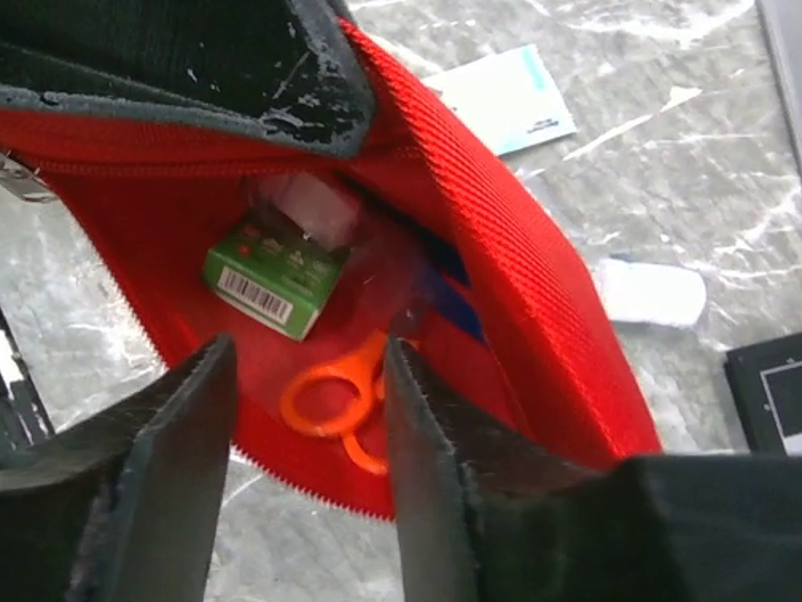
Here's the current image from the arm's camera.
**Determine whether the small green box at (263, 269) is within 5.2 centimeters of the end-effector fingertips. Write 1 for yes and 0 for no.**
1

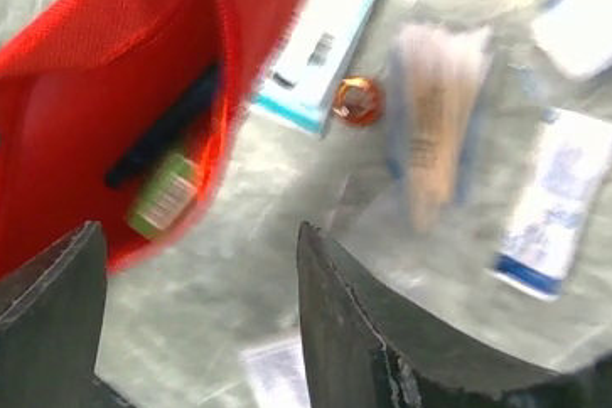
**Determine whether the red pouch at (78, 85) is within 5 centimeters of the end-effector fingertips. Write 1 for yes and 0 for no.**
0

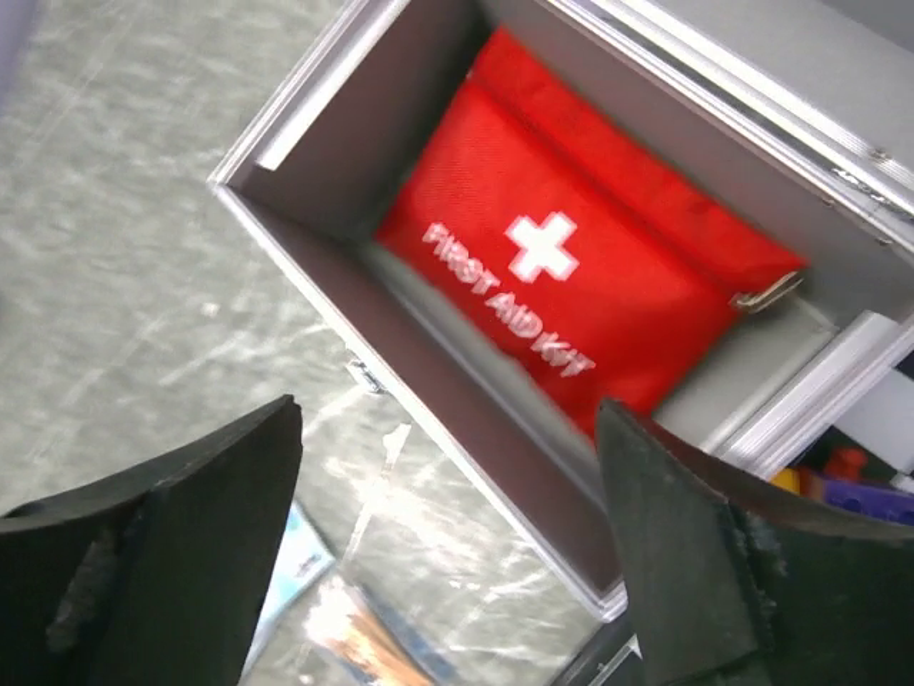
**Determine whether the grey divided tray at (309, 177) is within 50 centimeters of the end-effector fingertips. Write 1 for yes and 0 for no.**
1

